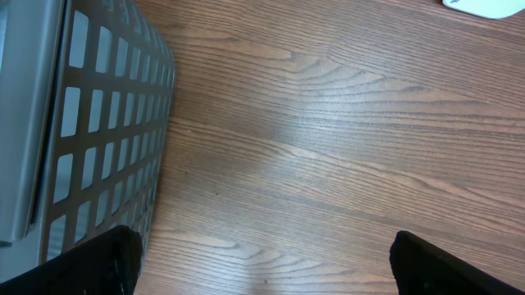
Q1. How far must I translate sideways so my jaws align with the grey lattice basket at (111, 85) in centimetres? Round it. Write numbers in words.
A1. Left by ten centimetres.

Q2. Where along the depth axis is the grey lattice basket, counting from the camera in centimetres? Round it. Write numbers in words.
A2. Seventeen centimetres.

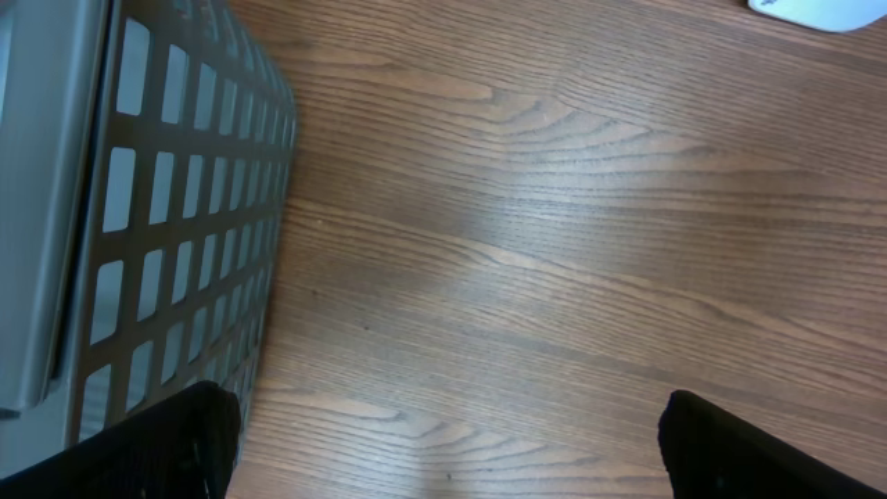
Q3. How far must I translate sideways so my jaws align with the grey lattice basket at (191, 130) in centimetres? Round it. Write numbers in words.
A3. Left by ten centimetres.

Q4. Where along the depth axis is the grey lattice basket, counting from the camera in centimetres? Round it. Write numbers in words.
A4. Seventeen centimetres.

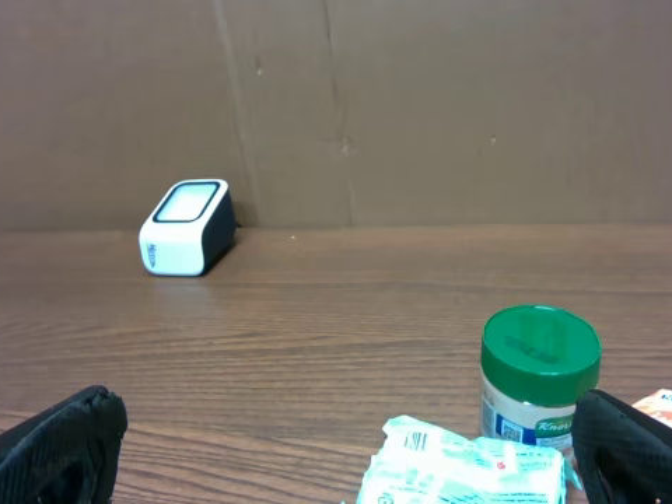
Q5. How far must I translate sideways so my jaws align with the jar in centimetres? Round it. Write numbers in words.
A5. Right by ten centimetres.

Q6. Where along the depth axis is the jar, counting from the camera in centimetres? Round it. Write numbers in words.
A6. Twenty-five centimetres.

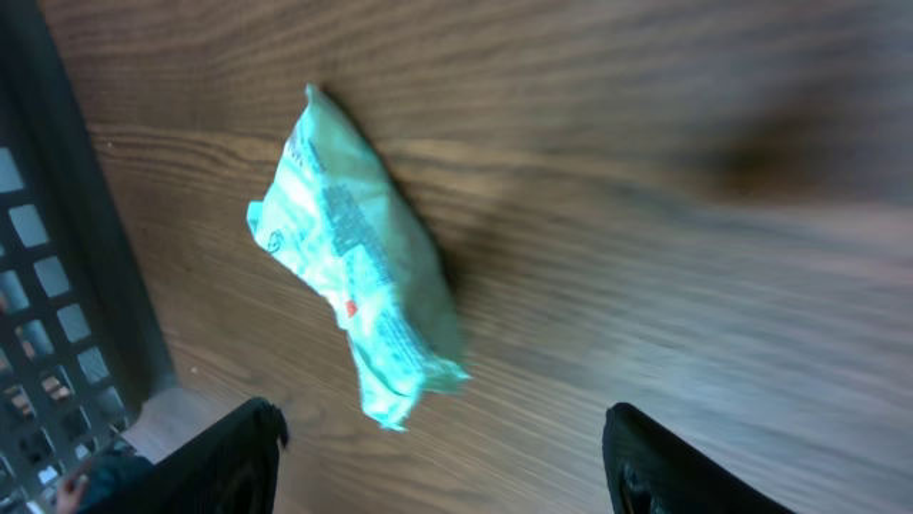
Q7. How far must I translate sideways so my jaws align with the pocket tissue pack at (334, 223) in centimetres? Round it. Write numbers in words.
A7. Left by four centimetres.

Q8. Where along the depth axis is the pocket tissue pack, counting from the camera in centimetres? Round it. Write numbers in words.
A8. Sixteen centimetres.

